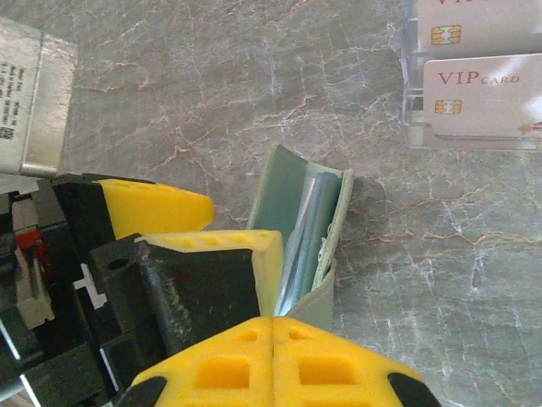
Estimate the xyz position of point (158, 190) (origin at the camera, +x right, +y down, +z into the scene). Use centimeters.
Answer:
(-6.1, -0.7, 19.5)

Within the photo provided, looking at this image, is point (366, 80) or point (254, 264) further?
point (366, 80)

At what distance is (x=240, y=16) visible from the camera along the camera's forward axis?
25.3 cm

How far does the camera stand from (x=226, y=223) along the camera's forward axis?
251 millimetres

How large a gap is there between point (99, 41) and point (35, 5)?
11.1 centimetres

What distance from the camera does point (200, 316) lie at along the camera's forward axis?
11.3cm

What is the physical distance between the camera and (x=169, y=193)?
7.72 inches

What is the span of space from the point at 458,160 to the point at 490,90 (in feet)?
0.145

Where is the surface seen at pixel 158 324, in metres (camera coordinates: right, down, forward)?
(-0.035, 0.037, 0.112)

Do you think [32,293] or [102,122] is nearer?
[32,293]

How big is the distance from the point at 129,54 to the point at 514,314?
0.323 m

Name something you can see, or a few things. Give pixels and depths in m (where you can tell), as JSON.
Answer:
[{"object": "clear acrylic stand", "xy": [418, 116]}, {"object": "printed label", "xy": [16, 99], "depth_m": 0.105}, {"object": "credit cards", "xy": [496, 94], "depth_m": 0.155}]

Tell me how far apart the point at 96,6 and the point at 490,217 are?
35.4cm

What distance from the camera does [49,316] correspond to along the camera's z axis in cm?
10.2

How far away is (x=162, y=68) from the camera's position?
282 mm

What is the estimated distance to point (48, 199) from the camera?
0.144 metres

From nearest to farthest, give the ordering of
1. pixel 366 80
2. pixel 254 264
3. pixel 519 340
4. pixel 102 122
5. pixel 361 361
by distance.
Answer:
pixel 361 361
pixel 254 264
pixel 519 340
pixel 366 80
pixel 102 122

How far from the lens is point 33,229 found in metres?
0.123
